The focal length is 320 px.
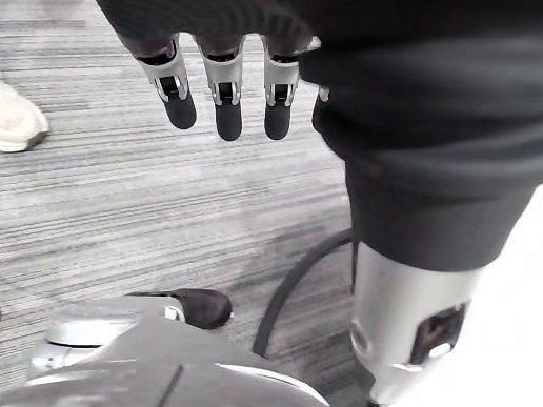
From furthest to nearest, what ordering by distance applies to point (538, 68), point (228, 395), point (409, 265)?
point (228, 395) → point (409, 265) → point (538, 68)

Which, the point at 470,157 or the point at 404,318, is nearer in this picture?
the point at 470,157

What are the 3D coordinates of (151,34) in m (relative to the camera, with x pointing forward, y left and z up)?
(0.099, 0.037, 0.053)

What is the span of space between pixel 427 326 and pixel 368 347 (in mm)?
18

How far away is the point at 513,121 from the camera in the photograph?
0.141 ft

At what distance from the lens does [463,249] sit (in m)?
0.057

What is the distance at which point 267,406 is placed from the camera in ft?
0.314

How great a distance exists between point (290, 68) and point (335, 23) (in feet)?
0.389

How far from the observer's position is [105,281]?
0.493 meters

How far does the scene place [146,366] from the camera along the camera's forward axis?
11.3cm

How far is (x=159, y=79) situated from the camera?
0.153 m

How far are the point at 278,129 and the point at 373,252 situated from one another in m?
0.177

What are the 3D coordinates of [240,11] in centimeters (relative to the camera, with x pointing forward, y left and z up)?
(7.1, 0.7, 4.2)

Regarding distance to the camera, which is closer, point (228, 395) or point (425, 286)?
point (425, 286)

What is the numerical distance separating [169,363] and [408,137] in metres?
0.115

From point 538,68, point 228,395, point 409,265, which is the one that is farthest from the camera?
point 228,395

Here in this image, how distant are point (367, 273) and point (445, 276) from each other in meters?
0.014

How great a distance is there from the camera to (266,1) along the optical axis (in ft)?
0.205

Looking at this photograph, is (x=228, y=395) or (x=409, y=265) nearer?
(x=409, y=265)

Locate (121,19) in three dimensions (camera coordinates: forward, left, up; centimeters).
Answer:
(9.0, 4.2, 5.2)

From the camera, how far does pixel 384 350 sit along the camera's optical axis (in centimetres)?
8.0

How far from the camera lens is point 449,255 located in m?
0.058

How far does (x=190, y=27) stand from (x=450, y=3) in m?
0.071
